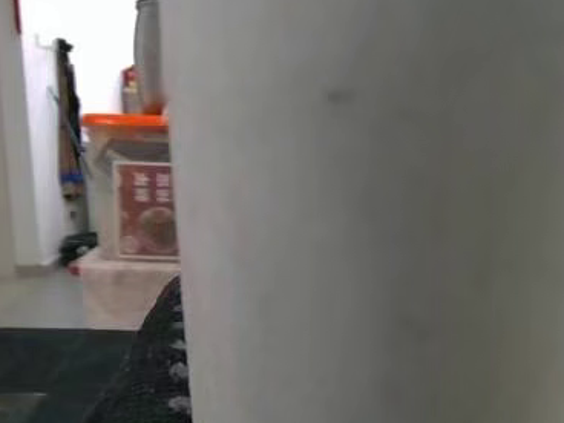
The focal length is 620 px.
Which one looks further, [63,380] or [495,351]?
[63,380]

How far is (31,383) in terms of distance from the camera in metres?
0.66

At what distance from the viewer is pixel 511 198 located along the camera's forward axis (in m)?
0.05

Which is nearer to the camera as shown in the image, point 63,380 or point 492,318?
point 492,318

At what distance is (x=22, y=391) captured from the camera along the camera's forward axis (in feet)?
2.08

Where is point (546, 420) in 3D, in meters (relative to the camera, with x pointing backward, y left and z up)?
(-0.059, -0.026, -0.020)

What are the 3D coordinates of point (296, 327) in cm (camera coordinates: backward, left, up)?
(-5.5, -0.2, -1.1)

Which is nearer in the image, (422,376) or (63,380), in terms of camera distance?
(422,376)

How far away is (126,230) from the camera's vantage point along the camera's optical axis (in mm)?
1115

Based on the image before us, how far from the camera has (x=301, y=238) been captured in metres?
0.05

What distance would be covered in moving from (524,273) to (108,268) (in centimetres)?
110.0

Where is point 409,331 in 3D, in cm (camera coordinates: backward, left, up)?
(-5.3, -1.1, -1.1)

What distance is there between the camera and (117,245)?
112.1 centimetres

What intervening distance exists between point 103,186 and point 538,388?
113.4cm

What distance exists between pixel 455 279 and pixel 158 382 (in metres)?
0.03

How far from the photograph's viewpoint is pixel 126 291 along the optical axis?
1.09 meters

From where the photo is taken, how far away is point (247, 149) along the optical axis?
0.05 metres

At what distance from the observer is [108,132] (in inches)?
43.49

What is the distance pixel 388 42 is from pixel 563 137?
0.02m

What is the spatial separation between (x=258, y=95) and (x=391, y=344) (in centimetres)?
2.4
